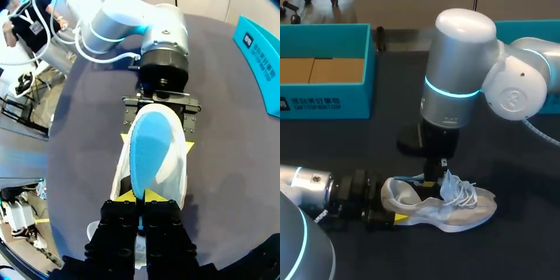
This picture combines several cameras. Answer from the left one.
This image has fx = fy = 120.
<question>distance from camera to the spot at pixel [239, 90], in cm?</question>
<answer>Around 22.5 cm.</answer>
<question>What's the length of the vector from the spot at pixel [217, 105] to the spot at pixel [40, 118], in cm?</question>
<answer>About 213.0 cm apart.</answer>
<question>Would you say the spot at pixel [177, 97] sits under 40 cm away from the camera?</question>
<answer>Yep.</answer>
